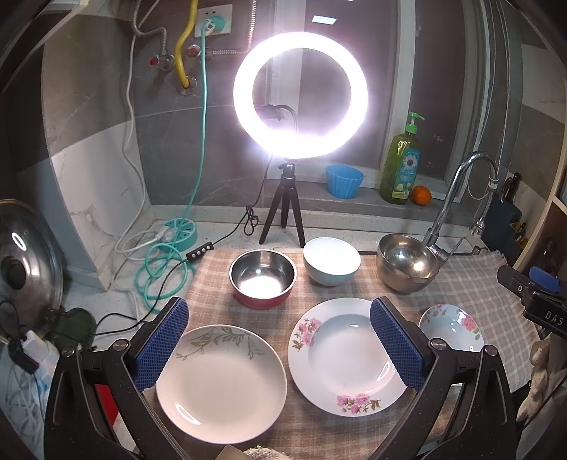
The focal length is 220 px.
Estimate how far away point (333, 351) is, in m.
0.292
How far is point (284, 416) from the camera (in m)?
0.214
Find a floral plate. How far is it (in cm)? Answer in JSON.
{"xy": [341, 368], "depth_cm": 26.9}
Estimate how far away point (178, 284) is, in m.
0.419
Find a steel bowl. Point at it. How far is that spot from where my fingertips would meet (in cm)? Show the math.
Where the fingertips would meet: at (279, 291), depth: about 13.1 cm
Steel bowl: at (262, 277), depth: about 39.2 cm
Forward = object depth - fingertip depth = 39.2 - 13.1 = 26.1 cm
Right of the fingertips: about -3.0 cm
Down from the fingertips: about 4.3 cm
Total distance = sqrt(forward^2 + right^2 + down^2) = sqrt(26.1^2 + (-3.0)^2 + 4.3^2) = 26.6 cm
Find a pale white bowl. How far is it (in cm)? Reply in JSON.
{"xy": [331, 261], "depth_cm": 37.7}
